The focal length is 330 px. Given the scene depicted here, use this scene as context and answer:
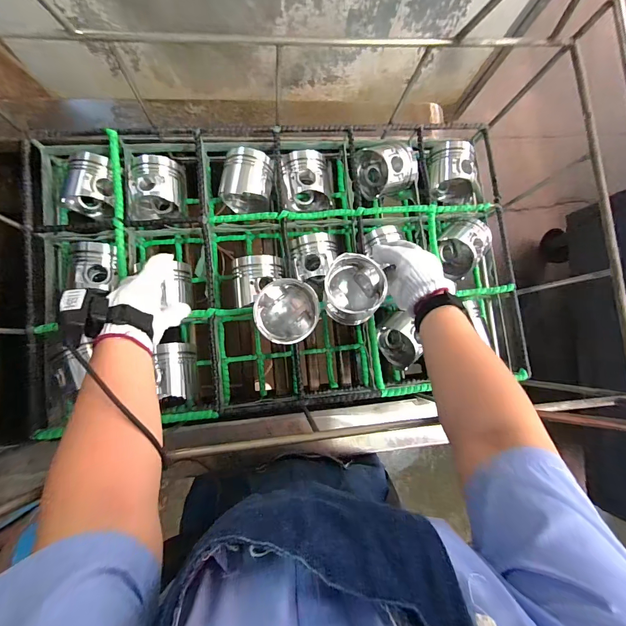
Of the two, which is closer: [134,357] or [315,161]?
[134,357]

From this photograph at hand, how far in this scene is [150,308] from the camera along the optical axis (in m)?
0.448

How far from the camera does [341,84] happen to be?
1221 mm

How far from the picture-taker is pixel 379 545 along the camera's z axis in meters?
0.234

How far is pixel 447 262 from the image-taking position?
2.151 feet

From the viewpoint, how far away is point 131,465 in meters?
0.304

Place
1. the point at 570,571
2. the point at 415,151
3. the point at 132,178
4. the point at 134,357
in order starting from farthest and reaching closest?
the point at 415,151
the point at 132,178
the point at 134,357
the point at 570,571

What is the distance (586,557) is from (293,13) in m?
1.262

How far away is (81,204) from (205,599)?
60.9cm

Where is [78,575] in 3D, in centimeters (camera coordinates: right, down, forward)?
(-14.7, 16.4, 20.9)

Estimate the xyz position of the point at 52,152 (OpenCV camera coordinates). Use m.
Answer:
(-0.459, -0.283, 0.587)

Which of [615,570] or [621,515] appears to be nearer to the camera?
[615,570]

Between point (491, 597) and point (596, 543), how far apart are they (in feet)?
0.286

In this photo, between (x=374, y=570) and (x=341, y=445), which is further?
(x=341, y=445)

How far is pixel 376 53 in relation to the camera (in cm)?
109.7

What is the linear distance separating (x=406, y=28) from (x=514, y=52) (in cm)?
42.7

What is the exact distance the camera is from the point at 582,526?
0.757ft

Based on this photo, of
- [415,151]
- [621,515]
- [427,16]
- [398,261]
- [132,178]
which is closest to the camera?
[398,261]

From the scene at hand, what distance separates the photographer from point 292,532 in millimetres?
235

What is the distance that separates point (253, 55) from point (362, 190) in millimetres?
774

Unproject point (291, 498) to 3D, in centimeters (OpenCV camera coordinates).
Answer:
(-1.8, 15.5, 28.0)

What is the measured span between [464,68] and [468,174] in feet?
2.981

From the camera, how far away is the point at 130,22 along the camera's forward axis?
0.912 meters
